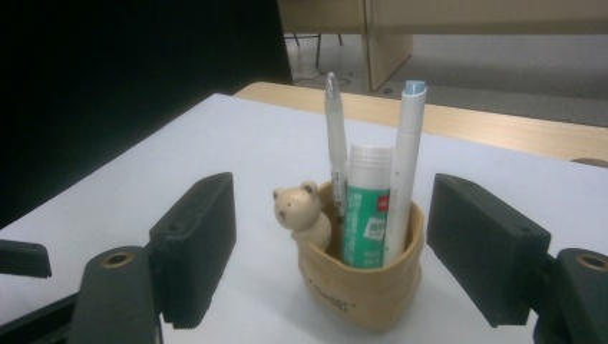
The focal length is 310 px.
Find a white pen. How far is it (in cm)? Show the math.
Position in the image: (406, 165)
Edge pixels: (392, 171), (414, 175)
Size in the image = sqrt((414 - 392)**2 + (175 - 171)**2) = 22 px
Physical size ~ 1.3 cm
Distance from the camera = focal length * physical size / size in the image = 310 * 1.3 / 22 = 18.3 cm
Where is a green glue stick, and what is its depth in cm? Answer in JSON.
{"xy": [367, 221], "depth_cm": 18.3}
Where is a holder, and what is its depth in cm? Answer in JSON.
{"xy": [357, 294], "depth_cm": 17.8}
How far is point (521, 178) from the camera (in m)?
0.286
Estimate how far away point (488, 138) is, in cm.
36.7
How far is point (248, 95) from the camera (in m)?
0.590
